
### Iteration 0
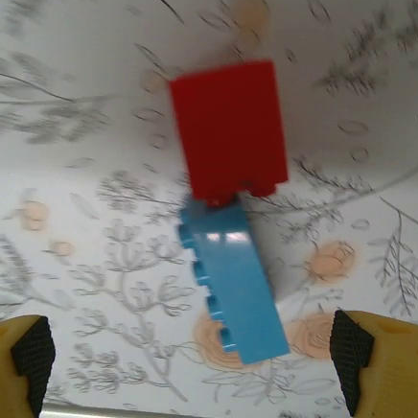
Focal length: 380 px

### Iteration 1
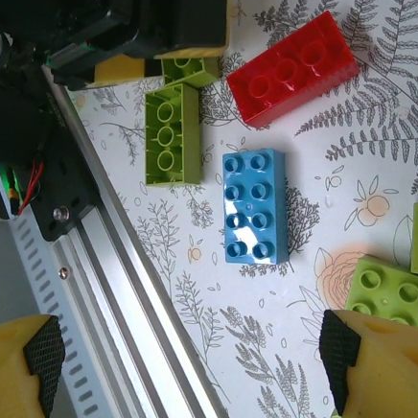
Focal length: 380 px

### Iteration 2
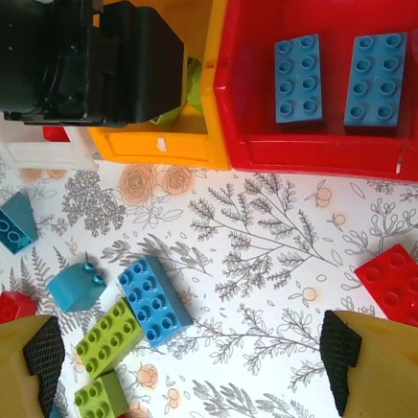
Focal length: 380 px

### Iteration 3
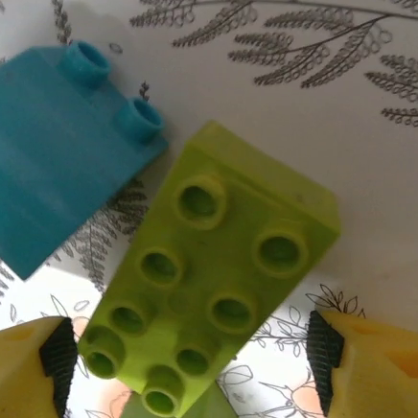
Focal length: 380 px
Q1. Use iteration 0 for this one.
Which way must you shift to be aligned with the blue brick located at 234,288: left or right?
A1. Right

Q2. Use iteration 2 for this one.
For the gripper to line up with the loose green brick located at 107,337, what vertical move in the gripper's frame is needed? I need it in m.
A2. Down 0.163 meters

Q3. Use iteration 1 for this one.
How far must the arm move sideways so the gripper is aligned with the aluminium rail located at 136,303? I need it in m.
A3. Left 0.037 meters

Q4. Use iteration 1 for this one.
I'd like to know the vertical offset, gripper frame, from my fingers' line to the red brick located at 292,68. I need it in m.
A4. Up 0.045 meters

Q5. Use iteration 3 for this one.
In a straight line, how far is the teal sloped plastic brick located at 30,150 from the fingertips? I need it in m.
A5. 0.058 meters

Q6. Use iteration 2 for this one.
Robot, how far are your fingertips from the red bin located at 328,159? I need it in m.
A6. 0.170 meters

